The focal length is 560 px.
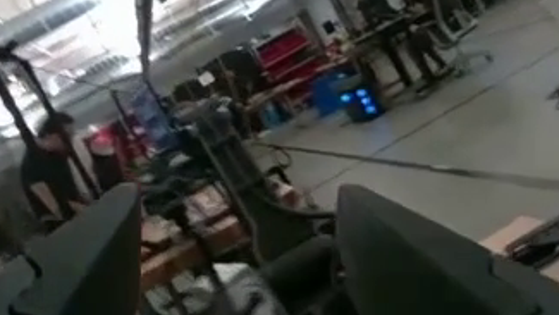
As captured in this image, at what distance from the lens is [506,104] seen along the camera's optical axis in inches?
190.55

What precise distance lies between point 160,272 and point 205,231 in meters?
0.22

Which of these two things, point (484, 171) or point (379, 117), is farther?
point (379, 117)

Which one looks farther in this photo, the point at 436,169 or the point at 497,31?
the point at 497,31

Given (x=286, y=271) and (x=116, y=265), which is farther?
(x=286, y=271)

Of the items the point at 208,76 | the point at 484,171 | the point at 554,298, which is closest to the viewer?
the point at 554,298

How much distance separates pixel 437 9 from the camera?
572.8 centimetres

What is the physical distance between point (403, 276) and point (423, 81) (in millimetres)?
6236

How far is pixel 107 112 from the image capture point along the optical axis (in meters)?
5.08

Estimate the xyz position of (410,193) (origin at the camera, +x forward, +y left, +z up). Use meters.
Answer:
(4.060, -0.877, -0.240)

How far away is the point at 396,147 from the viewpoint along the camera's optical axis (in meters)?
5.21

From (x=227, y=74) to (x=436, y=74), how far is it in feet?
7.16

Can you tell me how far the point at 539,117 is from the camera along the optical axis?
422.3 cm

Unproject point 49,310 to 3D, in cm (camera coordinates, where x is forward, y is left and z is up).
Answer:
(5.9, 2.5, -1.7)

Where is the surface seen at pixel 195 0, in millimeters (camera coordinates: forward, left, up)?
(5303, 821, 1522)

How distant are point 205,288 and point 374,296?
361.1 centimetres

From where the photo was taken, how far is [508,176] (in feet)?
11.76

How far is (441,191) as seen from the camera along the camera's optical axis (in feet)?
12.64

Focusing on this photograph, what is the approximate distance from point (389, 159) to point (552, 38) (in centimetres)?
191.8

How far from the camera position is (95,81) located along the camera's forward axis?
5.02m

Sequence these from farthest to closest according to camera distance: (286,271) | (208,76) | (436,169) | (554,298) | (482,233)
(208,76), (436,169), (482,233), (286,271), (554,298)

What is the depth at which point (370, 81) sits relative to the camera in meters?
6.06
